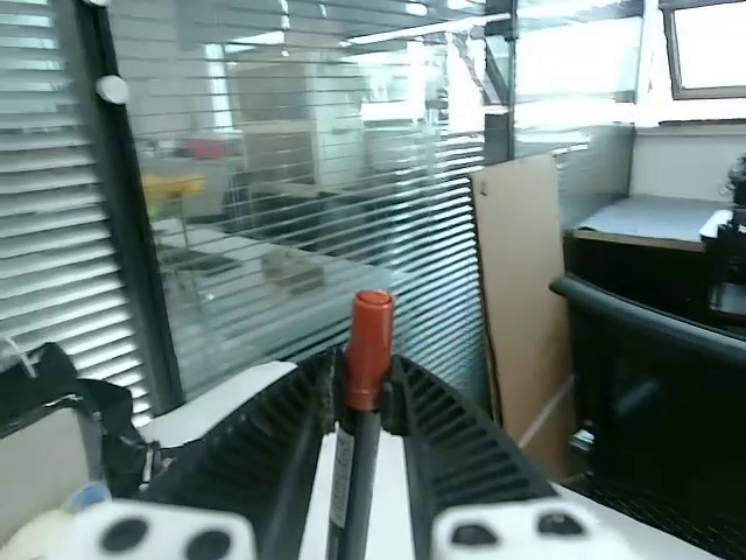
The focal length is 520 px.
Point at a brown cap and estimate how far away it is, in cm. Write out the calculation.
Location: (368, 349)
Opposite edges: (365, 410), (372, 291)
Span in pixels = √((372 − 365)² + (410 − 291)²) = 119 px
True span ≈ 3.0 cm
Distance = focal length × true span ÷ span in pixels = 520 × 3.0 ÷ 119 = 13.1 cm
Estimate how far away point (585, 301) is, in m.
0.56
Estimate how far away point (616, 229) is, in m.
1.52
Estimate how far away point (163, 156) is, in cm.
69.1
